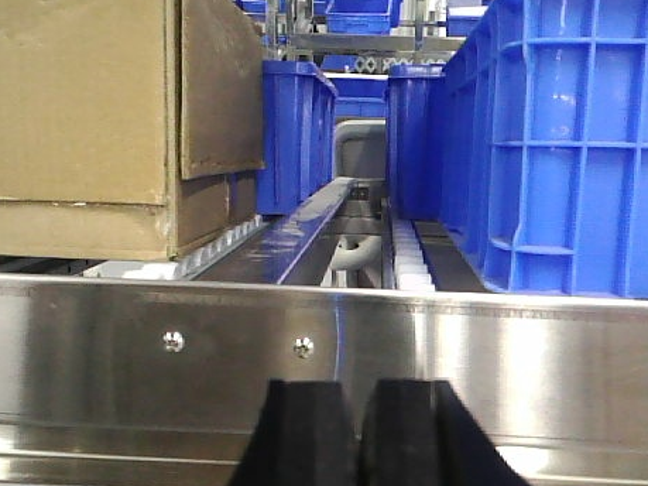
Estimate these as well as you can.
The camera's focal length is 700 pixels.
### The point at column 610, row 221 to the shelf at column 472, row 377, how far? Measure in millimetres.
119

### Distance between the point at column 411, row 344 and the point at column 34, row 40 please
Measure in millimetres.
315

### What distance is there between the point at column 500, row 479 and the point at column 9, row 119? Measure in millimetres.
450

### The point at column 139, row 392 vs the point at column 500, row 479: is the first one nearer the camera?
No.

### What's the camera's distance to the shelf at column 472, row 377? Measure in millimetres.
305

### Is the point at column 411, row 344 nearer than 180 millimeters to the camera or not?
No.

